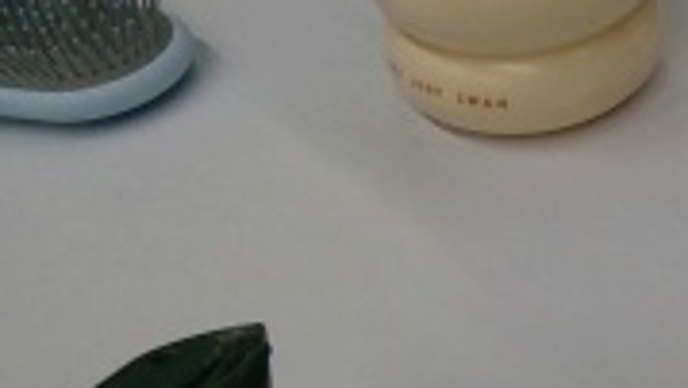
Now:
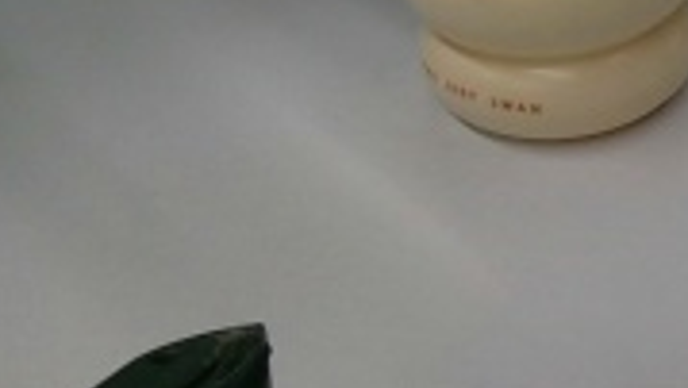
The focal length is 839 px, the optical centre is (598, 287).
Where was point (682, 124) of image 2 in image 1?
[648, 118]
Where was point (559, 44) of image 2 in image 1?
[524, 39]
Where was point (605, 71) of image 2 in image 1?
[571, 65]
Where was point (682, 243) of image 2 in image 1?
[651, 236]
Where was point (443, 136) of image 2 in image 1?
[410, 133]
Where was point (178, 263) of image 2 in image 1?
[143, 266]
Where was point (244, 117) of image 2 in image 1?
[206, 117]
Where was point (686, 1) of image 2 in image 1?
out of view
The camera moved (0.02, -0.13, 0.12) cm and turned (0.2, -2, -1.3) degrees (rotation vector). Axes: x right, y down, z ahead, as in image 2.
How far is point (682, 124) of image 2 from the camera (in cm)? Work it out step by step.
Same point in image 1: (648, 118)
Lens distortion: small
Without the rotation = (648, 118) rotated by (-0.2, 2, 1.3) degrees = (681, 122)
Parallax in y = 122 - 124 = -2 px, too small to triangulate
Estimated depth ≈ 29.7 cm
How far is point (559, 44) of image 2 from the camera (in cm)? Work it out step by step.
Same point in image 1: (524, 39)
Lens distortion: small
Without the rotation = (524, 39) rotated by (-0.2, 2, 1.3) degrees = (559, 41)
Parallax in y = 41 - 44 = -3 px, too small to triangulate
Estimated depth ≈ 25.9 cm
